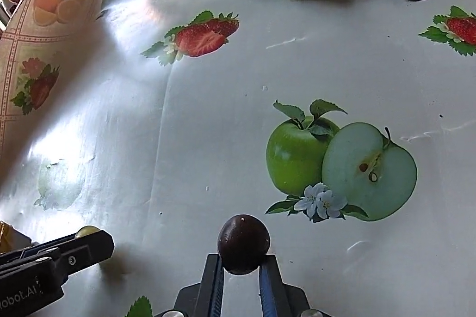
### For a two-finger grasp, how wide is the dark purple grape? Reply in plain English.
23mm

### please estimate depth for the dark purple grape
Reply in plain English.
The depth is 118mm.

